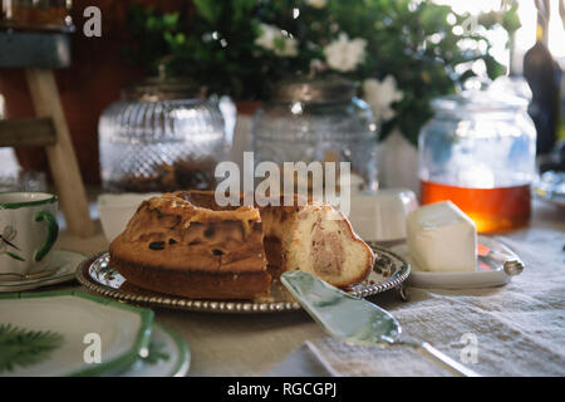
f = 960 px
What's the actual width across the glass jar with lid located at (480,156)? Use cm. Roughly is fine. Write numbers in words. fifteen centimetres
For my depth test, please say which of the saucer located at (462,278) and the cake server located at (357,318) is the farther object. the saucer
